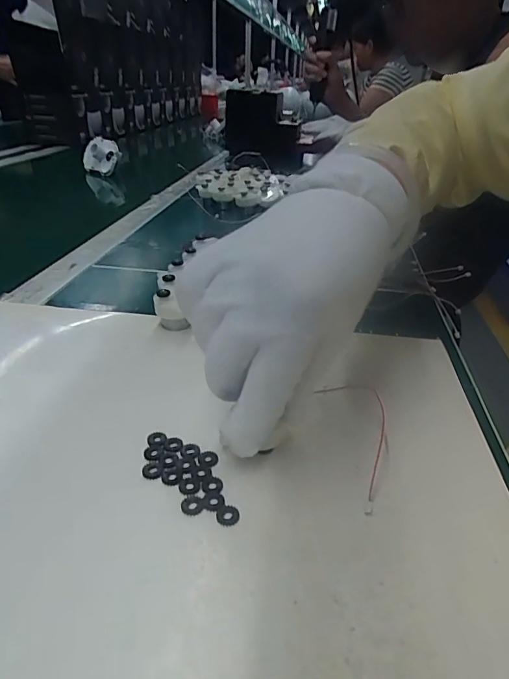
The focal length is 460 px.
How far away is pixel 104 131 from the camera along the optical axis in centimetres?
125.7

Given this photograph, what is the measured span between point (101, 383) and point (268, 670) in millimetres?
195

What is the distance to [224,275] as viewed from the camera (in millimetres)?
220

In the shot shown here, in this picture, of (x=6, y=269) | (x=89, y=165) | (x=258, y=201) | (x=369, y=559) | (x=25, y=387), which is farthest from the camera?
(x=6, y=269)

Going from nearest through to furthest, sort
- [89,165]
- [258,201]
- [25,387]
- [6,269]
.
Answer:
1. [25,387]
2. [258,201]
3. [89,165]
4. [6,269]

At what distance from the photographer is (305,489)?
232 millimetres

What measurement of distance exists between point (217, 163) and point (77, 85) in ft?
1.17

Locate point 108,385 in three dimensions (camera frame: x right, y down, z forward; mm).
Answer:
(-96, 30, 299)

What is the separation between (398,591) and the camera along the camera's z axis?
18.6 cm

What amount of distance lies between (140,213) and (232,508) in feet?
1.74

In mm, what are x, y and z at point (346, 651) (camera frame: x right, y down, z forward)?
(34, 114, 168)

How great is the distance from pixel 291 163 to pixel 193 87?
115.0cm

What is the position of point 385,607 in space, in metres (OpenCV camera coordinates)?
(0.052, 0.106, 0.180)

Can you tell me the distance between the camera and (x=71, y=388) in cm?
29.2

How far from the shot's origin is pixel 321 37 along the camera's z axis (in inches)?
41.50

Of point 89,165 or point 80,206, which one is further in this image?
point 80,206

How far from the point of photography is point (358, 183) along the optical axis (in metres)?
0.23

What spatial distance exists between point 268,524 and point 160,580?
5.3 cm

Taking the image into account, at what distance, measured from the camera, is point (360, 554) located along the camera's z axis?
0.20 metres

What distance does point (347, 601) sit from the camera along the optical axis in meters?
0.18

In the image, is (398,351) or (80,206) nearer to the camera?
(398,351)

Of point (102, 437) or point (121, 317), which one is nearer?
point (102, 437)

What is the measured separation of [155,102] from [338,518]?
1606mm
